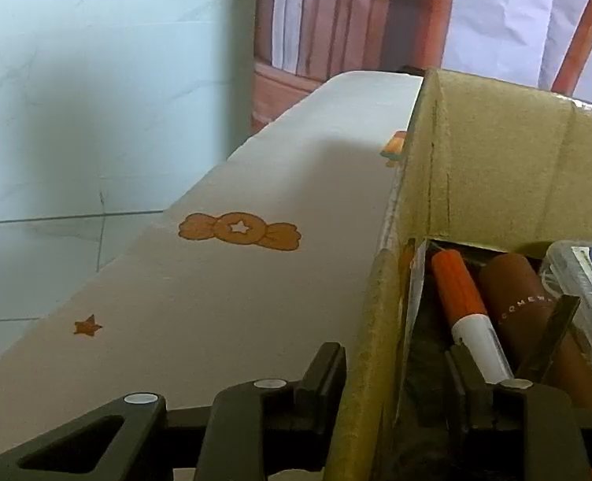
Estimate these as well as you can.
Of point column 266, row 1 and the tabletop at pixel column 88, row 316, which sits deeper in the scene?
point column 266, row 1

What's the depth to point column 190, row 348 (centimeters)? Just the number.
23.0

Looking at this photo, is point column 535, row 465 or the open cardboard box at pixel column 568, row 159 farther from where the picture was taken?
open cardboard box at pixel column 568, row 159

How far from the camera would you say point column 189, row 153 is (centimeters)? Just the number.
110.5

Which is nearer to us in this shot, point column 237, row 24 or point column 268, row 207?
point column 268, row 207

So is point column 79, row 294 further from the camera than 33 cm, would you say? Yes or no?
No

If you stretched a string from point column 189, row 153 straight to point column 266, row 1, how long would it be (centimeters)? Just the number.
58.4

